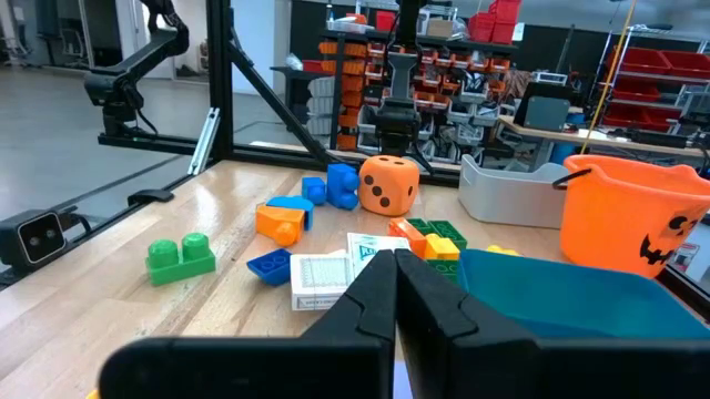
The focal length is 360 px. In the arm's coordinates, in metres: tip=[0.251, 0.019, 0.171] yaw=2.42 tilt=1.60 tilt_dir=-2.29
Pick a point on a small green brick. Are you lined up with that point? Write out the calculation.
Small green brick: pixel (423, 226)
Spot straight below the gripper: below the picture
Error right in the picture ≈ 0.095 m
Error up in the picture ≈ 0.362 m
Picture right, in the arm's axes = (cos(yaw), sin(yaw)) = (cos(2.42), sin(2.42)) = (-0.751, 0.661)
Picture up, in the arm's axes = (-sin(yaw), cos(yaw)) = (-0.661, -0.751)
Move = error right * picture right + error up * picture up = 0.095 * (-0.751, 0.661) + 0.362 * (-0.661, -0.751) = (-0.311, -0.209) m
Target = tip + move = (0.251, 0.019) + (-0.311, -0.209) = (-0.060, -0.190) m
Length of the move = sqrt((-0.311)^2 + (-0.209)^2) = 0.375 m
Lined up (within 0.02 m)? 0.375 >= 0.02, so no
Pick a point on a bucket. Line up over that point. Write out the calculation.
Bucket: pixel (637, 203)
Spot straight below the gripper: below the picture
Error right in the picture ≈ 0.306 m
Error up in the picture ≈ 0.273 m
Picture right, in the arm's axes = (cos(yaw), sin(yaw)) = (cos(2.42), sin(2.42)) = (-0.751, 0.661)
Picture up, in the arm's axes = (-sin(yaw), cos(yaw)) = (-0.661, -0.751)
Move = error right * picture right + error up * picture up = 0.306 * (-0.751, 0.661) + 0.273 * (-0.661, -0.751) = (-0.410, -0.003) m
Target = tip + move = (0.251, 0.019) + (-0.410, -0.003) = (-0.159, 0.016) m
Length of the move = sqrt((-0.410)^2 + (-0.003)^2) = 0.410 m
Already lined up (within 0.02 m)? 0.410 >= 0.02, so no
